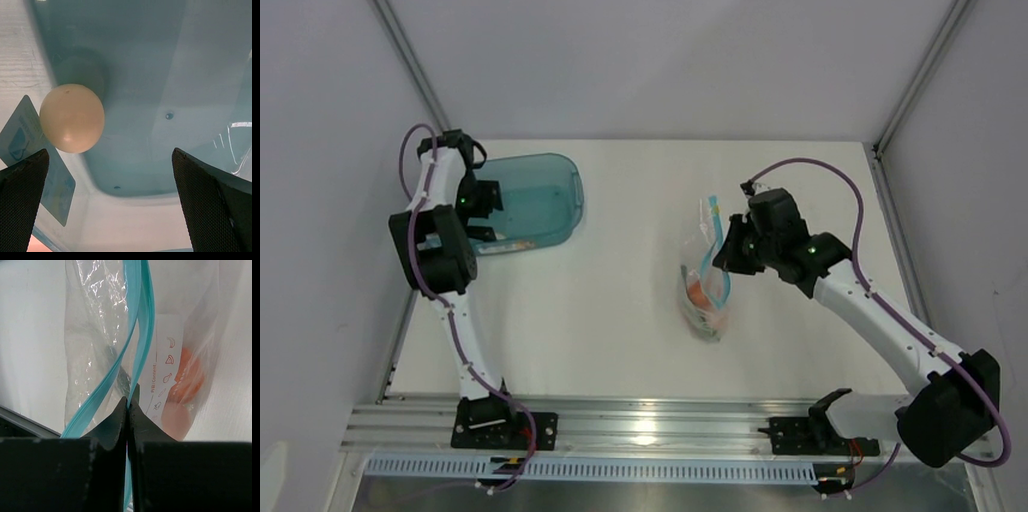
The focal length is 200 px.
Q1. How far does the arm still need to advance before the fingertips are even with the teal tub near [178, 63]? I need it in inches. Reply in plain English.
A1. About 2.2 in.

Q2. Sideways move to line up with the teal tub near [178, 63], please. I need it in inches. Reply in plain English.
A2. 2.2 in right, roughly.

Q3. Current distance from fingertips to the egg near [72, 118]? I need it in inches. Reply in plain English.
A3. 1.4 in.

